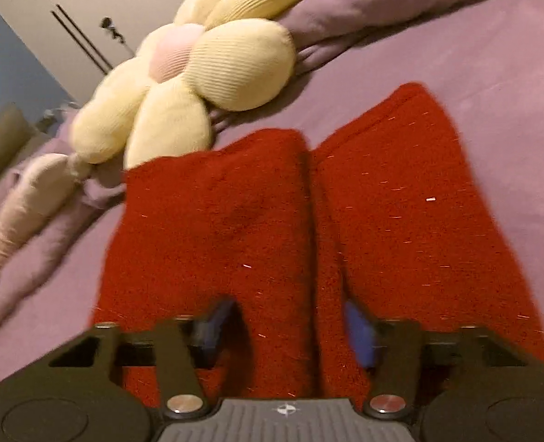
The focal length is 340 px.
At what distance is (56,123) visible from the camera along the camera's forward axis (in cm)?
198.9

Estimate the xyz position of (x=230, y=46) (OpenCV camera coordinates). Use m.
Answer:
(-0.060, -0.245, 0.439)

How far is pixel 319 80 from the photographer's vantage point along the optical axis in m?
0.446

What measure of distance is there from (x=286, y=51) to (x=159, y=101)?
0.749 feet

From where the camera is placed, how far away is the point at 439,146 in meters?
0.181

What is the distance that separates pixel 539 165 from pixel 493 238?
88 millimetres

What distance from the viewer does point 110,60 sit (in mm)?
1988

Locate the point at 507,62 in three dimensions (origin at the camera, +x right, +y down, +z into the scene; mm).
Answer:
(217, -149, 240)

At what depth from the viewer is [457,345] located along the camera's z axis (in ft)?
0.245

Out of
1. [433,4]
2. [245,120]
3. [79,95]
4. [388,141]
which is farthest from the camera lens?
[79,95]

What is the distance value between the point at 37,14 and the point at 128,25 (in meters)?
0.793

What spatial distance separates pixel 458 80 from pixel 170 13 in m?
2.038

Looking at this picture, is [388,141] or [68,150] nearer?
[388,141]

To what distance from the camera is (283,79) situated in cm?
45.1

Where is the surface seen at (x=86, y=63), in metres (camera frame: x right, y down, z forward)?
(-1.322, -1.109, 2.003)

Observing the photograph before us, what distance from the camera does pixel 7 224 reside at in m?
0.681

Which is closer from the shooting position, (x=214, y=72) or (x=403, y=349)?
(x=403, y=349)

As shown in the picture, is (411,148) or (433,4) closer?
(411,148)

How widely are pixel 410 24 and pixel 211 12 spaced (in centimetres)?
34.4

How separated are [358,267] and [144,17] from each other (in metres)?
2.237

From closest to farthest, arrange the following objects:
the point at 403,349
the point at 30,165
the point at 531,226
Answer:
the point at 403,349
the point at 531,226
the point at 30,165

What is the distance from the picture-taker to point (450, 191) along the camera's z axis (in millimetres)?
161

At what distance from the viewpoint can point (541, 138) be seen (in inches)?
7.03
